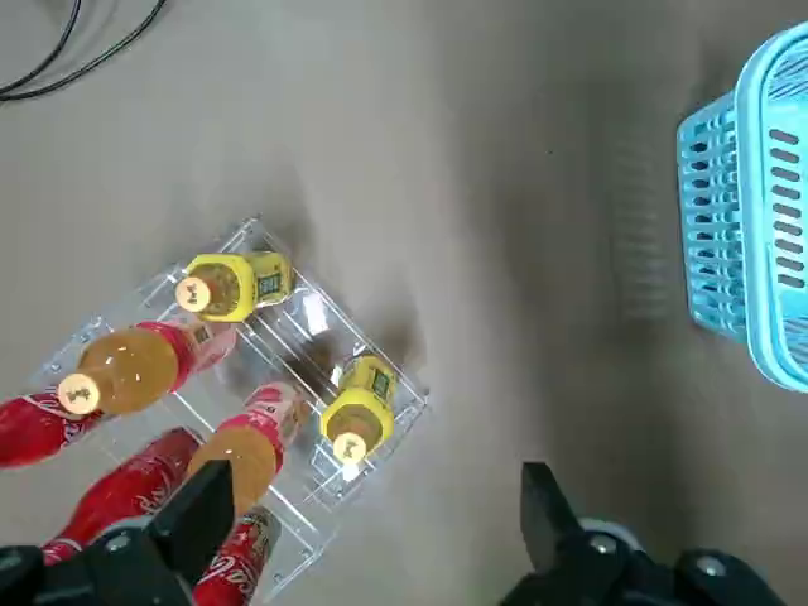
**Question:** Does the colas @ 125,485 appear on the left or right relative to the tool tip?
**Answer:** left

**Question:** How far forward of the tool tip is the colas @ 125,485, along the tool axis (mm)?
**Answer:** 199 millimetres

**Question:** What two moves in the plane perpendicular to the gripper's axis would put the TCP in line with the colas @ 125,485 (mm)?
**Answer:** 209 millimetres to the left, then 110 millimetres down

